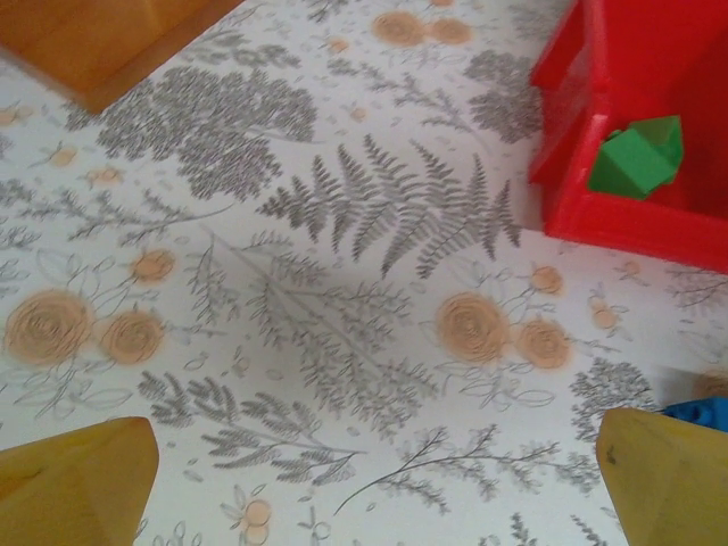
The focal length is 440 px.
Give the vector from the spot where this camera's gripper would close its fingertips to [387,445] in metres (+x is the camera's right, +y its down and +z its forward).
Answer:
(0.008, 0.048, 0.119)

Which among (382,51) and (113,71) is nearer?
(113,71)

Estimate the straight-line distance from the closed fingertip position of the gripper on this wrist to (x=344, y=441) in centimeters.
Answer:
12.7

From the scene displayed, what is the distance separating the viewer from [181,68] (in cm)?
29.7

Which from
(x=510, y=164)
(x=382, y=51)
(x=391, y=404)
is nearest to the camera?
(x=391, y=404)

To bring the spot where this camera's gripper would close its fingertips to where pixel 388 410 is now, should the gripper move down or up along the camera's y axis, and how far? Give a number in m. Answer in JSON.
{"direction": "down", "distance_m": 0.033}

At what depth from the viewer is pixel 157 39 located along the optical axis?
0.934 ft

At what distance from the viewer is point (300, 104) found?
0.971ft

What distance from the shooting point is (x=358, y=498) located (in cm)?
20.2

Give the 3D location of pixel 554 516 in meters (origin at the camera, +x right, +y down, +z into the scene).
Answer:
(0.088, 0.115, 0.208)

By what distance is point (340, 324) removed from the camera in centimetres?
23.5

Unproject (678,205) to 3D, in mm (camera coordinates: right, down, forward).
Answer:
(206, -45, 291)

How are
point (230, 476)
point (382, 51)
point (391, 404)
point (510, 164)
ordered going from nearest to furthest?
1. point (230, 476)
2. point (391, 404)
3. point (510, 164)
4. point (382, 51)

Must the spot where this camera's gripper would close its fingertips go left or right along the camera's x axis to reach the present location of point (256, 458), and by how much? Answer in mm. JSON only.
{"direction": "left", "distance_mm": 53}

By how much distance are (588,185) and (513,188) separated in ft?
0.151

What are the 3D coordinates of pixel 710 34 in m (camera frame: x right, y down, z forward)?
(0.229, -0.160, 0.294)

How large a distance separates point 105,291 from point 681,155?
14.18 inches

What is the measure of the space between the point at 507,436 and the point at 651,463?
153 millimetres

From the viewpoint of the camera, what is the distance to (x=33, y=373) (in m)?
0.208

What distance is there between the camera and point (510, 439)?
0.723ft

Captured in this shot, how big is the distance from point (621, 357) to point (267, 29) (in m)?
0.321

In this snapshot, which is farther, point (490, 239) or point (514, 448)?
point (490, 239)

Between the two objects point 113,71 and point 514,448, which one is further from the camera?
point 113,71

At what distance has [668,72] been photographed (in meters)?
0.321

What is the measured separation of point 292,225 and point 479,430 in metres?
0.150

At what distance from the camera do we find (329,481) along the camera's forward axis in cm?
20.3

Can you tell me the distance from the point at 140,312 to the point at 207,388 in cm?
5.4
